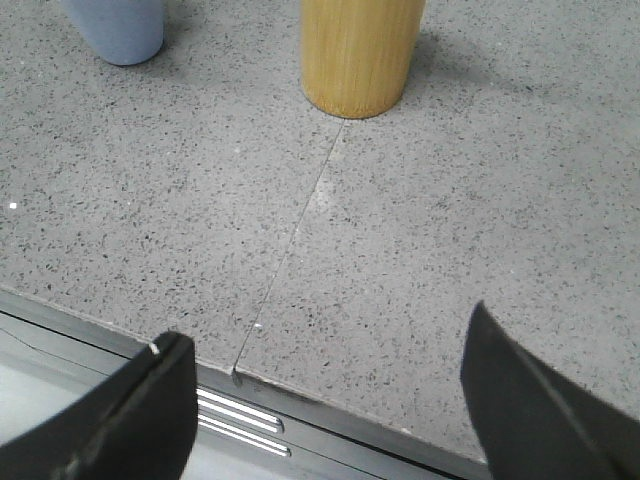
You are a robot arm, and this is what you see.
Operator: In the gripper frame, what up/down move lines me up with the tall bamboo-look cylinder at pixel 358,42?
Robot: up by 0.071 metres
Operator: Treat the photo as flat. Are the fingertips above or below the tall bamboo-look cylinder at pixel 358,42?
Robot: below
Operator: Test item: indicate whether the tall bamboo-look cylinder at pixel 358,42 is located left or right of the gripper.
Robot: right
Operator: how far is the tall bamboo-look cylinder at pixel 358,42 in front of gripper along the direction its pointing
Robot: 0.227 metres
